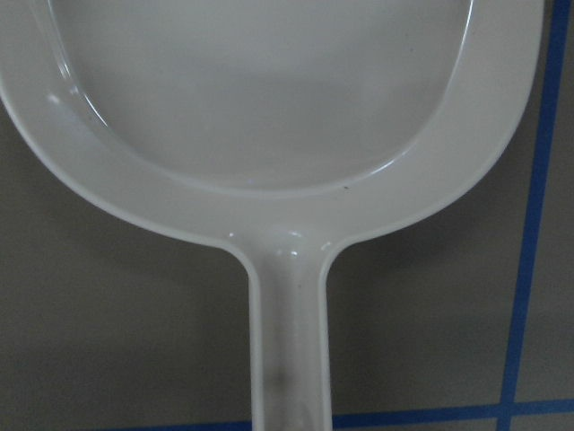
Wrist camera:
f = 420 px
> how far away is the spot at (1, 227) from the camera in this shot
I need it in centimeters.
It's roughly 20.5 cm from the lens.
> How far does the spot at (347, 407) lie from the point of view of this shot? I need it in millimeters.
It's roughly 254 mm from the lens.
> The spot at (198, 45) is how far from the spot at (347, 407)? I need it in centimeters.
About 21.9 cm, straight-line.
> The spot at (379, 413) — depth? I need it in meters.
It's about 0.258 m away.
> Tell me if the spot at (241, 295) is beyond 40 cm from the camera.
no
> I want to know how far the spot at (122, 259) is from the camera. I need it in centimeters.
Estimated at 21.6 cm.
